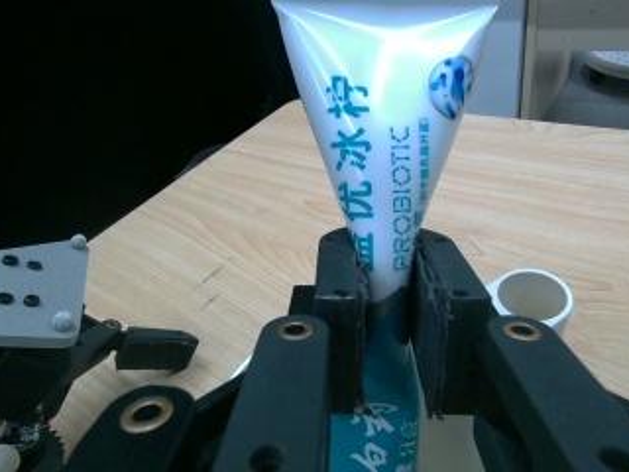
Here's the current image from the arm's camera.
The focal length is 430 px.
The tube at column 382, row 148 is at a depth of 7.6 centimetres.
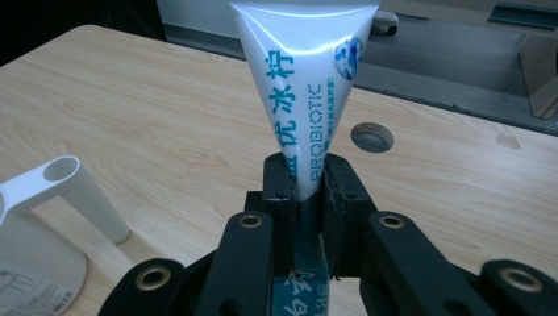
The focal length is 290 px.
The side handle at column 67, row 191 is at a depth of 18.4 centimetres.
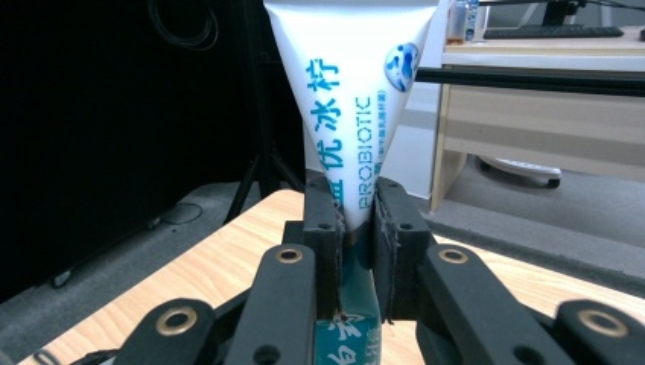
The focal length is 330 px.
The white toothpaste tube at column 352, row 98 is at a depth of 7.7 centimetres.
